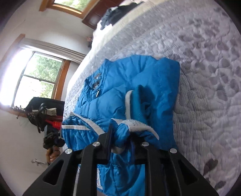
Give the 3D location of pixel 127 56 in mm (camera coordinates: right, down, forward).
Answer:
(21, -130, 238)

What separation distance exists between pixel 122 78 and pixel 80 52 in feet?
8.22

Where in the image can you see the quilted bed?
(203, 60)

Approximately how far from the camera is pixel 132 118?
5.16 inches

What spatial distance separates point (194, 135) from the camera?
0.09 meters

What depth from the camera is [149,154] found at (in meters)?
0.06

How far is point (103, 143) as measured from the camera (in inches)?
3.23

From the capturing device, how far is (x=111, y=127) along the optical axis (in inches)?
4.17

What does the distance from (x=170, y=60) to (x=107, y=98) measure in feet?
0.46

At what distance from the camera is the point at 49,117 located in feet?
3.65

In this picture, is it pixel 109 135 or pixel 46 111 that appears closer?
pixel 109 135

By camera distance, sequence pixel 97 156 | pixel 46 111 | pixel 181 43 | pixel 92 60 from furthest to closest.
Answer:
pixel 46 111, pixel 92 60, pixel 181 43, pixel 97 156

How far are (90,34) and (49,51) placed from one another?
1.47 metres

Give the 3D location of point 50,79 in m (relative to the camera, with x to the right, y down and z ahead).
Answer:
(-1.538, -0.499, 1.537)

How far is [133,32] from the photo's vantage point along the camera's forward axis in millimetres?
243

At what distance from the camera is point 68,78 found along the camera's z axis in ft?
5.75

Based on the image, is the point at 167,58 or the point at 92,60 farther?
the point at 92,60

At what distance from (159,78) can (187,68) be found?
2.50 inches
